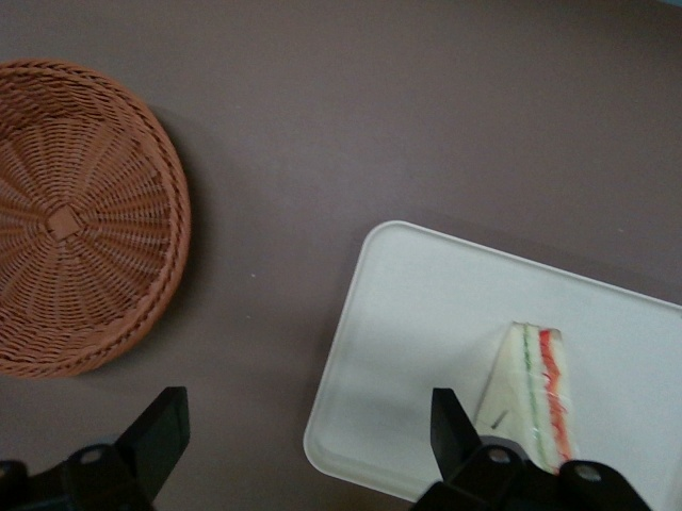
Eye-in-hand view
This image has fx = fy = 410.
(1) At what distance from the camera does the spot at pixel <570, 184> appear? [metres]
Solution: roughly 0.404 m
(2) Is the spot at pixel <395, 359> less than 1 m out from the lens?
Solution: yes
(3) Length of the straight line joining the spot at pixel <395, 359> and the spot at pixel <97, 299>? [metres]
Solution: roughly 0.306 m
